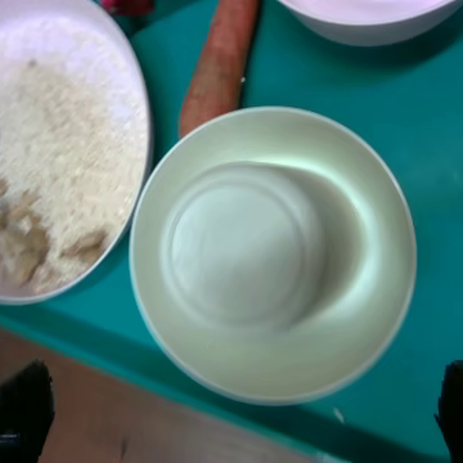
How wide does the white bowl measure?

0.12 meters

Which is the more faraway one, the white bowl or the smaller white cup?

the white bowl

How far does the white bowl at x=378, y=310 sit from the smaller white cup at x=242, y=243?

0.07 meters

